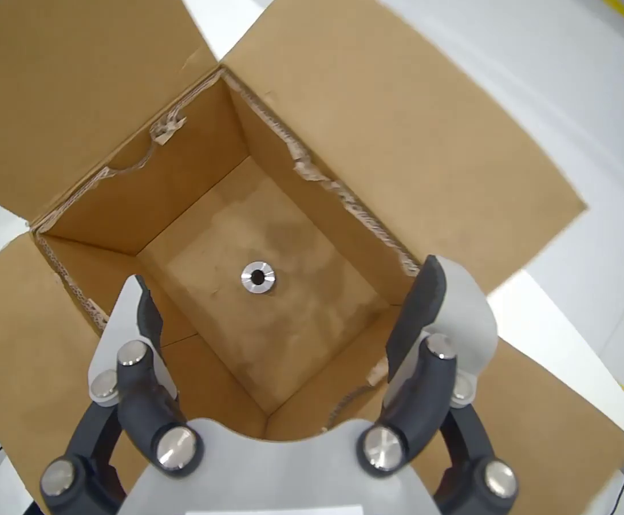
Q1. Report the depth value at point x=501, y=381.
A1. 17.3 centimetres

Q2. What distance separates point x=20, y=413 from the camera?
A2. 19.2 centimetres

Q3. I'm wondering how far point x=542, y=28 is from the open box at x=393, y=134.
A3. 162.2 centimetres

Q4. how far between point x=222, y=406 and point x=173, y=149
A4. 27.2 centimetres

Q5. Checking: how far is the open box at x=393, y=134 from my camera right now?
A5. 21.8 centimetres

Q6. How far off is point x=20, y=413 from point x=501, y=381?
A6. 34.8 centimetres

Q7. Please estimate how far point x=459, y=18 lies from point x=479, y=321.
A7. 160.3 centimetres

